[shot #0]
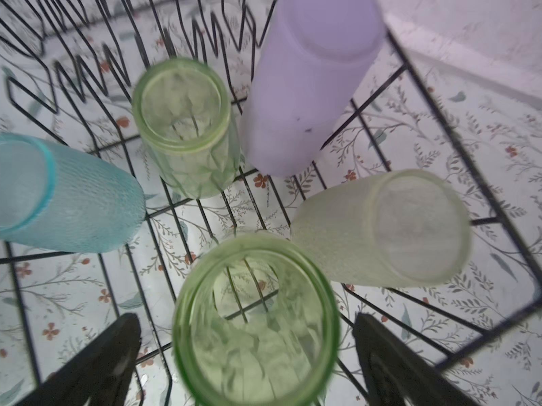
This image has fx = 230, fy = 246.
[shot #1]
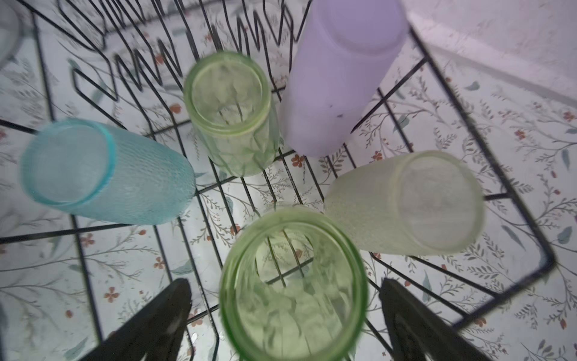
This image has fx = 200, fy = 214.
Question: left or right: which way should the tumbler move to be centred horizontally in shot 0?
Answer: right

